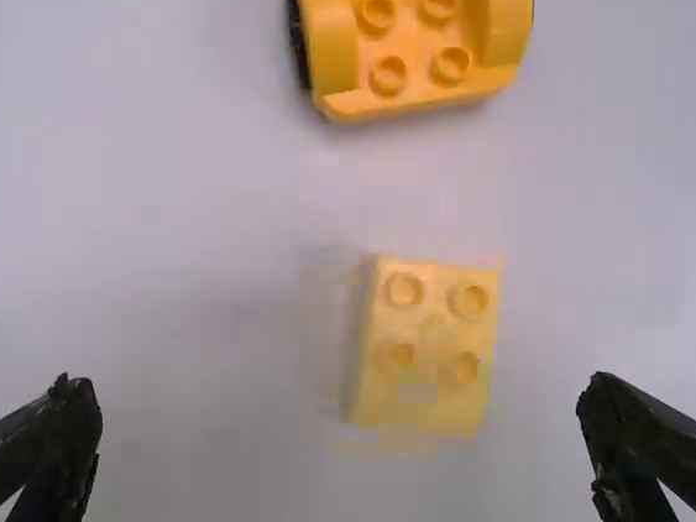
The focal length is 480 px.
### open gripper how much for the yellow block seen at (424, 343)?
3.3 centimeters

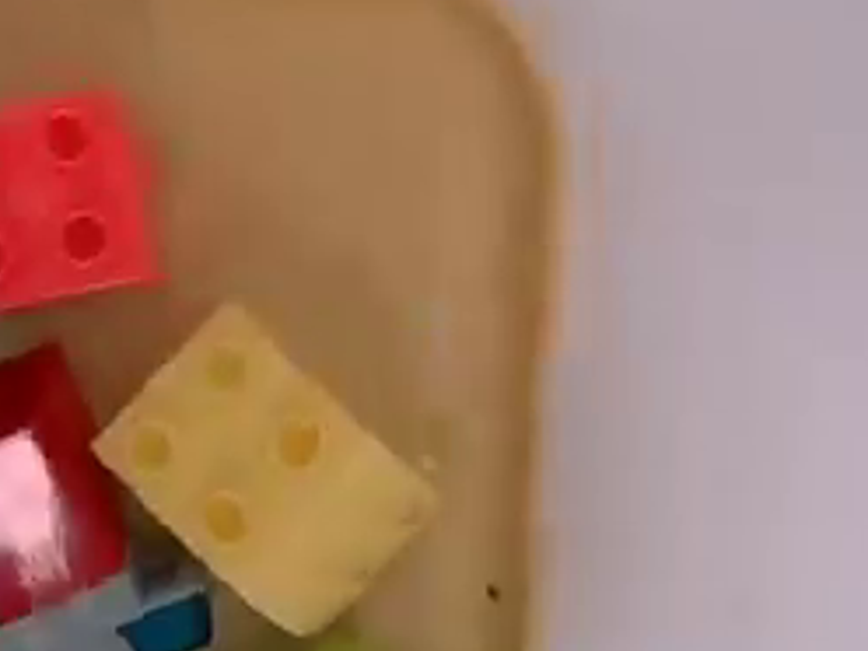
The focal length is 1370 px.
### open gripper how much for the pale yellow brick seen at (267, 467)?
3.3 centimeters

